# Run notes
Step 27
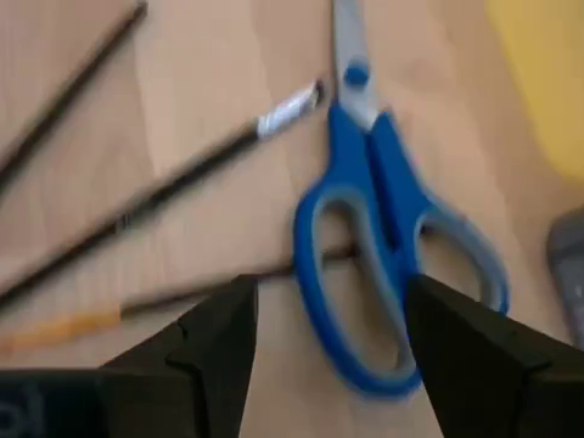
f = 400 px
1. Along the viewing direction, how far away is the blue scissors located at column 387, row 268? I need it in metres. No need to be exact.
0.13 m
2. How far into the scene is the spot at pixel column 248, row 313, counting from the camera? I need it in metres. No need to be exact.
0.09 m
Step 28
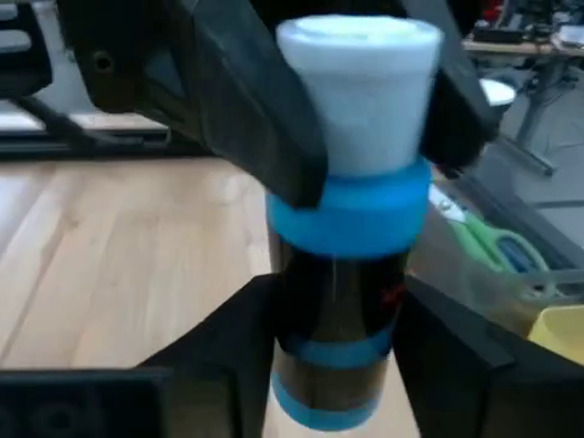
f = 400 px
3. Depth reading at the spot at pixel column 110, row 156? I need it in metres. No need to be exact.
0.43 m
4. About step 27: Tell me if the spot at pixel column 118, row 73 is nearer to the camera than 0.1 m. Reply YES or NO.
NO
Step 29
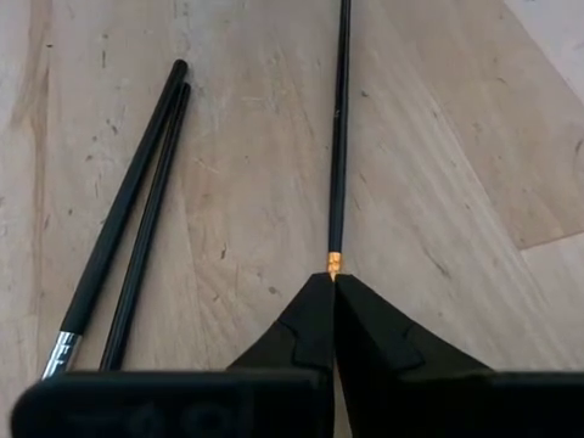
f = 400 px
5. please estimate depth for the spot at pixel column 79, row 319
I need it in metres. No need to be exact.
0.11 m
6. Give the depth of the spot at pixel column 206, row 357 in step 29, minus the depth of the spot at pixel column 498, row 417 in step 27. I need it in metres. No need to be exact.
0.04 m
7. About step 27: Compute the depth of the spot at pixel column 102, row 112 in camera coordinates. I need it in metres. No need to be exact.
0.14 m
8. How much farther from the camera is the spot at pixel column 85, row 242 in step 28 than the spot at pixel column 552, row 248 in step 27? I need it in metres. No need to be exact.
0.17 m
